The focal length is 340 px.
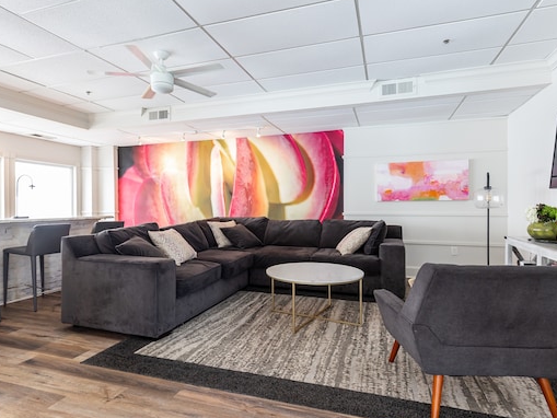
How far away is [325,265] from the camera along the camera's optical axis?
12.4ft

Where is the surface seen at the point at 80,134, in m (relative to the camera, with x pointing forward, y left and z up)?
(5.43, 3.29, 1.24)

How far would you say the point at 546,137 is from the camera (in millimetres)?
3579

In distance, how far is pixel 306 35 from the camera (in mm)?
2820

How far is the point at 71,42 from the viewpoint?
111 inches

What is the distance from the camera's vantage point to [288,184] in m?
5.65

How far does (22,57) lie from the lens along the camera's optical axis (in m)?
3.10

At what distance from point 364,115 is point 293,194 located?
5.59 ft

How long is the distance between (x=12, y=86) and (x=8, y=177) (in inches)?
90.6

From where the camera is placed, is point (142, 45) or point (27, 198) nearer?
point (142, 45)

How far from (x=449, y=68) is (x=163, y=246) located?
11.5 ft

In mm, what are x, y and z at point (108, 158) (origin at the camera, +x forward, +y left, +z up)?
(6742, 3485, 1045)

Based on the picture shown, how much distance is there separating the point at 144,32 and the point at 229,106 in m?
1.82

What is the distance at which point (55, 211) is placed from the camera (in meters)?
6.50

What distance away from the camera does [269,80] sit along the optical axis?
12.5ft

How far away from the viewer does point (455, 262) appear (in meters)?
5.03

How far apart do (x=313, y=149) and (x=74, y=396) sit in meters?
4.52

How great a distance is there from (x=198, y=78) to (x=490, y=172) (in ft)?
13.5

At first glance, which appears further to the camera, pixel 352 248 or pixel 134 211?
pixel 134 211

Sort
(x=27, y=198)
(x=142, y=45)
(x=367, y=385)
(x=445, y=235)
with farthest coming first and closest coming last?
1. (x=27, y=198)
2. (x=445, y=235)
3. (x=142, y=45)
4. (x=367, y=385)

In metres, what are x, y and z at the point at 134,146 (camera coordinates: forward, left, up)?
(6.56, 2.88, 1.25)

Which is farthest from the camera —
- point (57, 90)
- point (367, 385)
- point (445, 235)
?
point (445, 235)

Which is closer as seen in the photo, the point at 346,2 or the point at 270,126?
the point at 346,2
